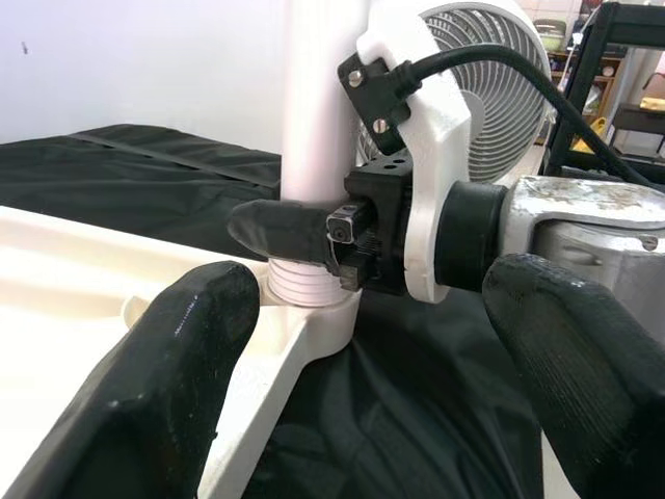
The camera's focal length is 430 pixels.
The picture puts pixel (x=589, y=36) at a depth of 609 millimetres.
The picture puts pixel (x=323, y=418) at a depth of 190 millimetres.
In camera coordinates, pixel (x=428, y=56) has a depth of 147 millimetres.
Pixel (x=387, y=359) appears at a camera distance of 221 millimetres.
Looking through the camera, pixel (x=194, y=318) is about 69 millimetres away.
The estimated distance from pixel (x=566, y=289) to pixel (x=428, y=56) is 105 millimetres.
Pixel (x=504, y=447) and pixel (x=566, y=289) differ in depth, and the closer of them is pixel (x=566, y=289).
